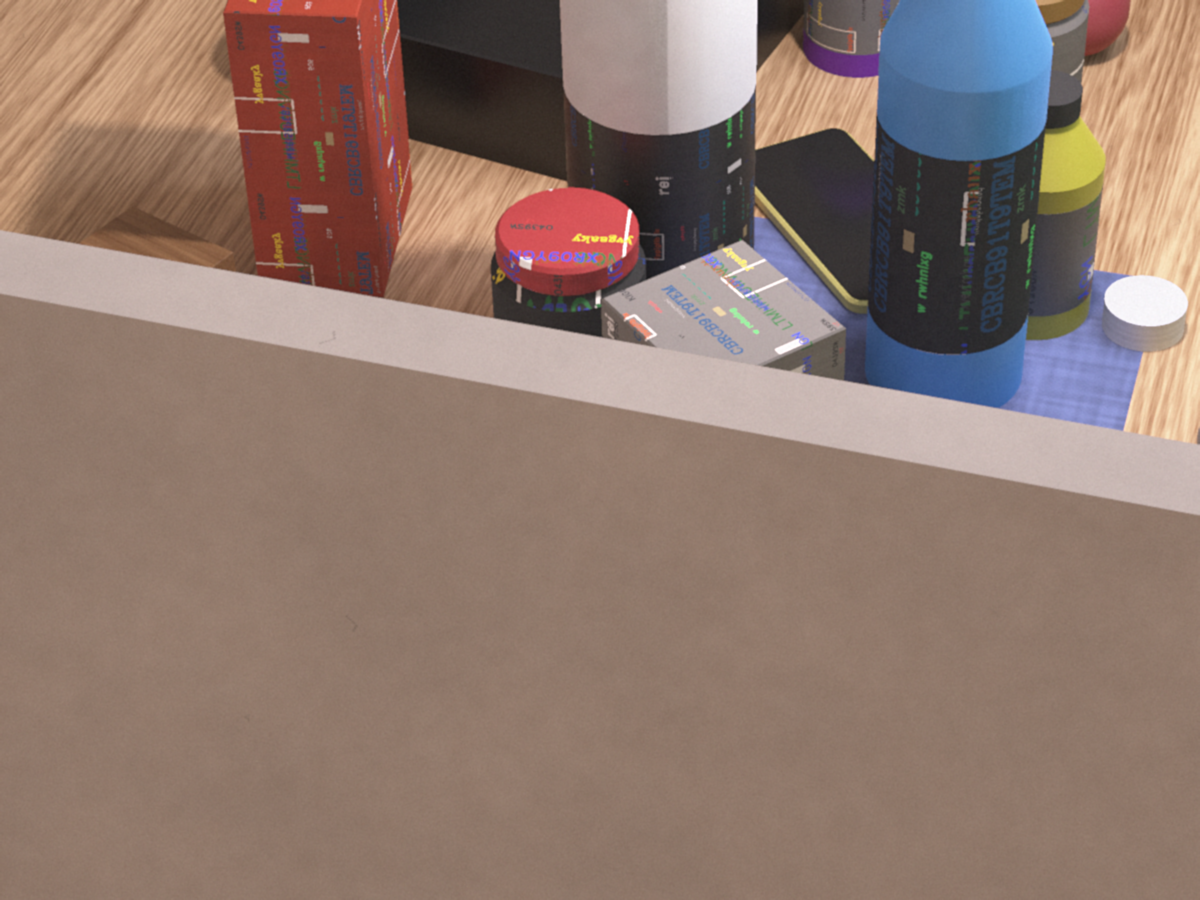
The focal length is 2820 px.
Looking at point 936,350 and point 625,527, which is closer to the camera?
point 625,527

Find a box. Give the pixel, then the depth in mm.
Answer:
(322, 137), 1361 mm

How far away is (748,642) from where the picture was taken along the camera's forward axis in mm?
582

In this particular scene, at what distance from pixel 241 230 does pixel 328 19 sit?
0.611 feet

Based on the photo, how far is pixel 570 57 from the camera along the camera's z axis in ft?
4.125

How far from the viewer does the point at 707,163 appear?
4.169 ft

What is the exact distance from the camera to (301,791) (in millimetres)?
661

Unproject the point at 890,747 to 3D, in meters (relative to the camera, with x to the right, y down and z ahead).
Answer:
(0.061, 0.062, 0.589)

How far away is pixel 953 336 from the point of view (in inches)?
51.43

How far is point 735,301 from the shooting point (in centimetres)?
107.7

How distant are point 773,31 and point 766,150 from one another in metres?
0.109

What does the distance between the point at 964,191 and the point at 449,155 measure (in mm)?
361

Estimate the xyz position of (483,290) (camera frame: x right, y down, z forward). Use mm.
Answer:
(-59, -81, 1426)

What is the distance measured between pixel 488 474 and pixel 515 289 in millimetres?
659

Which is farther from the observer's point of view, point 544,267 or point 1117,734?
point 544,267

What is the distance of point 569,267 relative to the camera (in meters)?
1.212

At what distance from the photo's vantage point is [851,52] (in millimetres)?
1552
